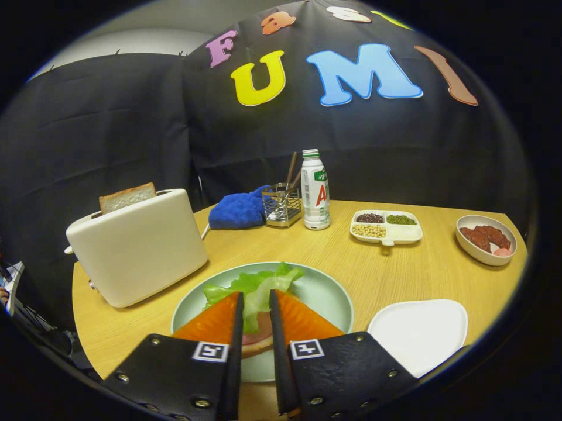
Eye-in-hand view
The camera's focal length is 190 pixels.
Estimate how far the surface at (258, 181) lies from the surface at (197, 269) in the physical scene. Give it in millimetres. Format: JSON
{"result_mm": 586}

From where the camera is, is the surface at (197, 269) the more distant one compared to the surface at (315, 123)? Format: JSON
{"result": false}

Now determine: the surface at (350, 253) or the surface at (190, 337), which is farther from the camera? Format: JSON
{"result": "surface at (350, 253)"}

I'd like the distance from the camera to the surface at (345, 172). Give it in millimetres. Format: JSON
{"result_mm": 613}

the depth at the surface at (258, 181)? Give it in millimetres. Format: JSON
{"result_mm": 832}

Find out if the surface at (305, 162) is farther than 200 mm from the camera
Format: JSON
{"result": true}

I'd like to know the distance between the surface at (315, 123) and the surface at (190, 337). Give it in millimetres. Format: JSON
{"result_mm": 707}

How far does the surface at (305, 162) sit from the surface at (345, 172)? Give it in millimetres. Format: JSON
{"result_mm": 256}

